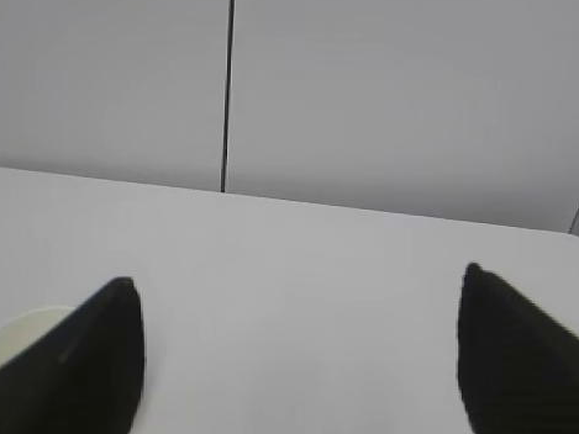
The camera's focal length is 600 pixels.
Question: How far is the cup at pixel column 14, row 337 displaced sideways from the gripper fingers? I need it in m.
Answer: For the cup at pixel column 14, row 337: 0.148 metres to the left.

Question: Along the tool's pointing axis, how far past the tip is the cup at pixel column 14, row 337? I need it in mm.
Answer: It's 164 millimetres.

